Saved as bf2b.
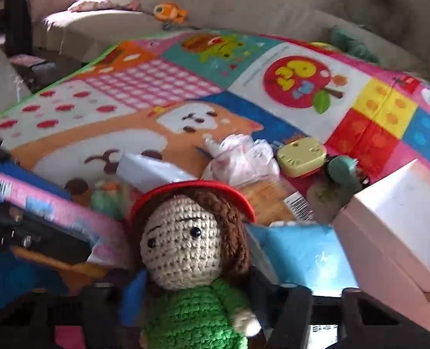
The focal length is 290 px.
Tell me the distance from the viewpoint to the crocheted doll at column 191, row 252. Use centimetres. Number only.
12.6
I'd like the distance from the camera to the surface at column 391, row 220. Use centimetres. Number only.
29.4
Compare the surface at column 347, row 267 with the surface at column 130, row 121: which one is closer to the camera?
surface at column 347, row 267
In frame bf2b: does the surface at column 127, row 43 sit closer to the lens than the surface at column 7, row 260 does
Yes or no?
No.
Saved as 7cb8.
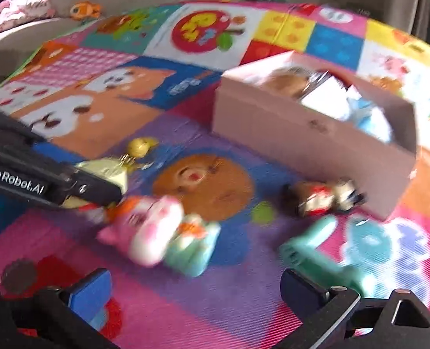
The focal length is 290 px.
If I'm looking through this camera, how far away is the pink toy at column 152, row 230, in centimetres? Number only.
15.4
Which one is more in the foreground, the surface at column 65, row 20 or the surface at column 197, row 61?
surface at column 197, row 61
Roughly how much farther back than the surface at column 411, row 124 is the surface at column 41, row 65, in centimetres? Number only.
25.2
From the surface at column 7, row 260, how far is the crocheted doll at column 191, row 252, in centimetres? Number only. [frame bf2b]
14.9
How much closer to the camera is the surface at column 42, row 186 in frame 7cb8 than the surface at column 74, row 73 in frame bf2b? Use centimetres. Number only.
38.4
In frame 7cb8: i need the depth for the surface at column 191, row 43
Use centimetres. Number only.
52.2
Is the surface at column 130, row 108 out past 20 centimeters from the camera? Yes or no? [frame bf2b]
Yes.
